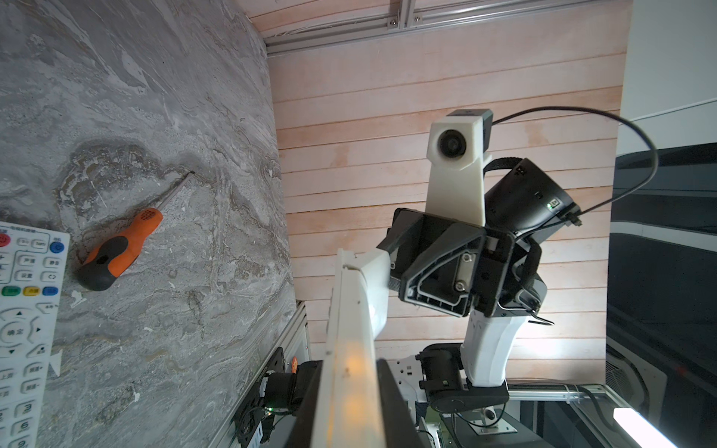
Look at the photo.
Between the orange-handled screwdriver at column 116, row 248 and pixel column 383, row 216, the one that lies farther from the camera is pixel column 383, row 216.
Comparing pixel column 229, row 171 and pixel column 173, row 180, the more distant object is pixel column 229, row 171.
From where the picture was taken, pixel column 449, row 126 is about 17.7 cm away.
